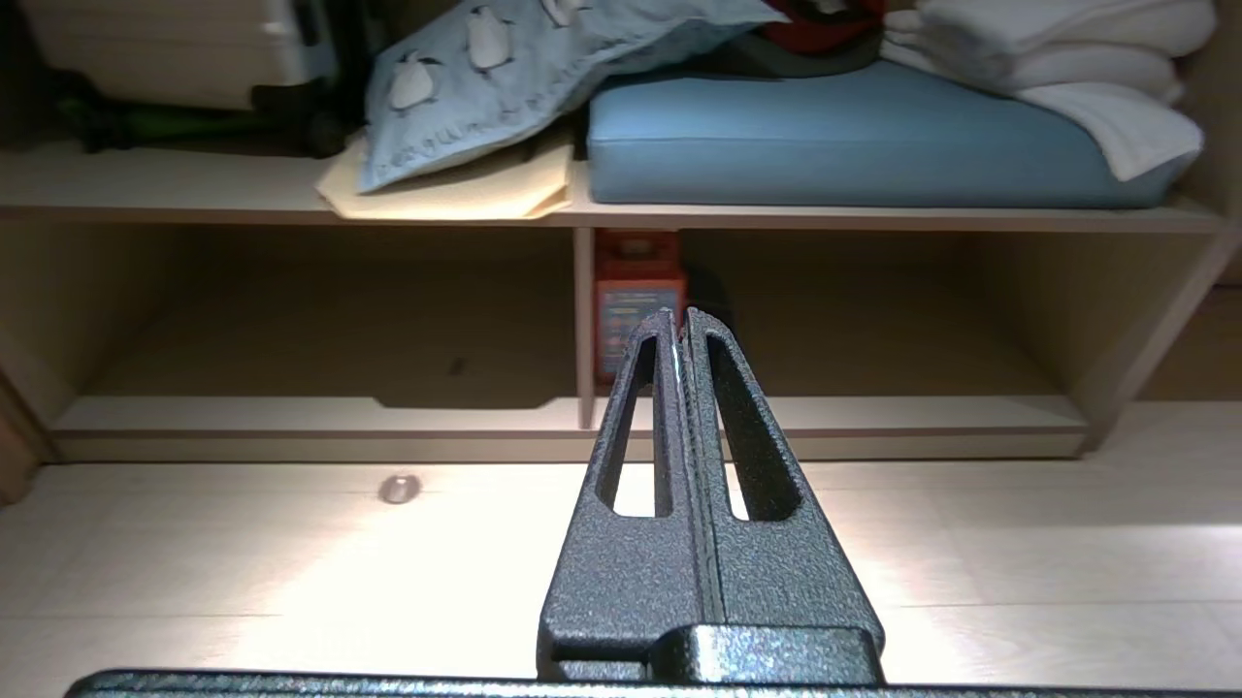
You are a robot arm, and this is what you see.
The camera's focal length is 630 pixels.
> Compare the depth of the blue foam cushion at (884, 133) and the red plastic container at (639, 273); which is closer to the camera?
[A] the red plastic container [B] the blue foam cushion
B
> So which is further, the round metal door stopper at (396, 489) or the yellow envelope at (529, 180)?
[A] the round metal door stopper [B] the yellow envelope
A
